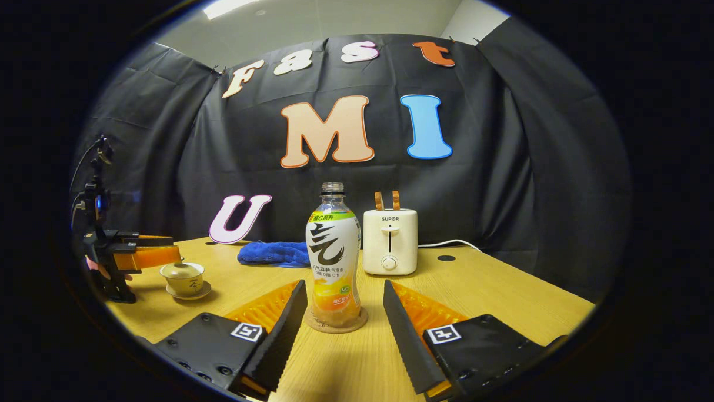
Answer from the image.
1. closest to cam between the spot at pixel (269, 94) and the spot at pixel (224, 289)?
the spot at pixel (224, 289)
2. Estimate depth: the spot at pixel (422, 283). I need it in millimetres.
332 mm
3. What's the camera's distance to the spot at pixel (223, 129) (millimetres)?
852 mm
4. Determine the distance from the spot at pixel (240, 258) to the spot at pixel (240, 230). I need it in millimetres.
310 mm
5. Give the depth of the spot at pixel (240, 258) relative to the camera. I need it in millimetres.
428 mm
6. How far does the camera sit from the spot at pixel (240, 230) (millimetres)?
682 mm
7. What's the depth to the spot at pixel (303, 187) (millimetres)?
718 mm
